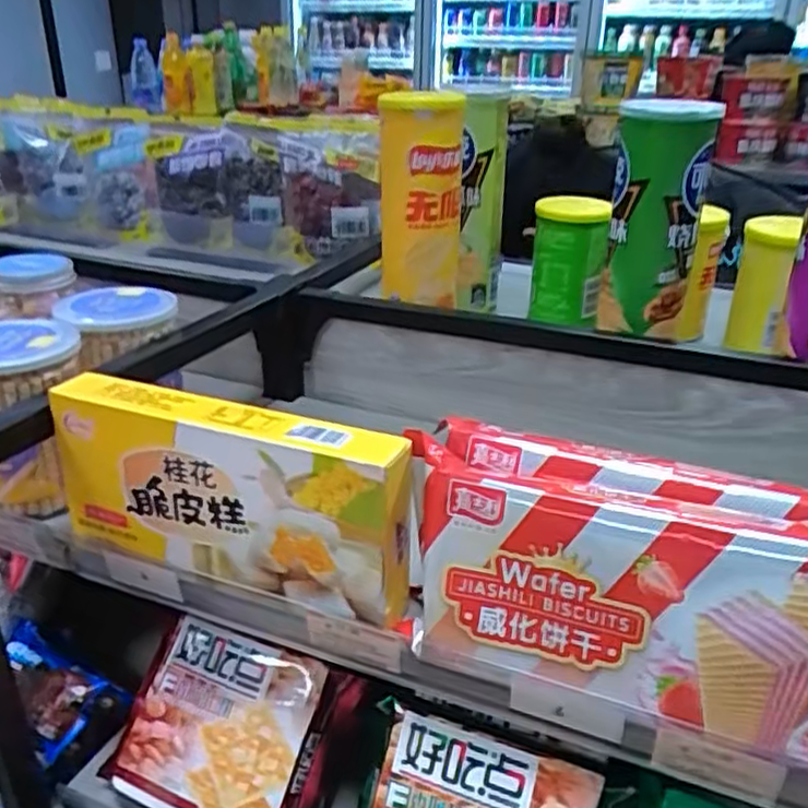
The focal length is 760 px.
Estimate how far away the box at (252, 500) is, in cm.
42.7
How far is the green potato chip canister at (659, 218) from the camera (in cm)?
55.9
